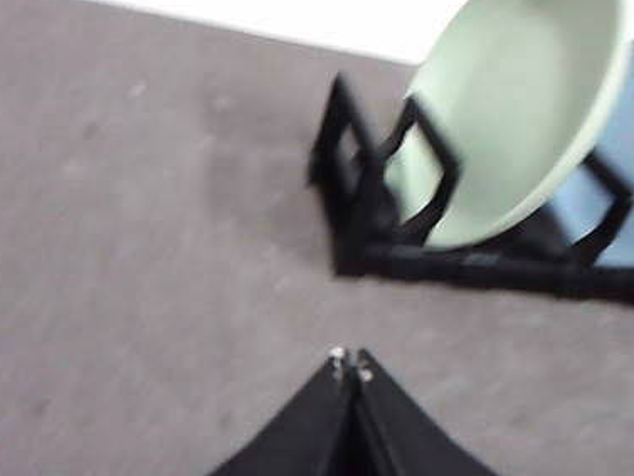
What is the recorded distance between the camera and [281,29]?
78.1 centimetres

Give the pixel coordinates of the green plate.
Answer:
[518, 89]

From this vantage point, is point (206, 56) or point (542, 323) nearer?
point (542, 323)

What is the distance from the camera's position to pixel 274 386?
348 millimetres

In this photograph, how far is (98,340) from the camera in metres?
0.347

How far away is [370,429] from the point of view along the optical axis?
3.97 inches

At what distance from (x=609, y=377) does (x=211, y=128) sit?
1.050 feet

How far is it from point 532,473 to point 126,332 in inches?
7.60

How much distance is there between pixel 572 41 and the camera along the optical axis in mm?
448

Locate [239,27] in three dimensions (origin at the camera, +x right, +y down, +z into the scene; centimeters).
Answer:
(-7.8, -21.3, 77.2)

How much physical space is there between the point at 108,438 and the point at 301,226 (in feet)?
0.667

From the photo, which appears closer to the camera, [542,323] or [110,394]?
[110,394]

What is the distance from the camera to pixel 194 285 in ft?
1.304

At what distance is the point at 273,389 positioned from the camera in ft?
1.137

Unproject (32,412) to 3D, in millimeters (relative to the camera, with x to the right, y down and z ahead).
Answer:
(-110, 68, 305)

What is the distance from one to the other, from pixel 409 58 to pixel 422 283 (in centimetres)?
43.8

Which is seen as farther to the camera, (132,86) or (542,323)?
(132,86)

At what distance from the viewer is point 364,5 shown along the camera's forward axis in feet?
2.571
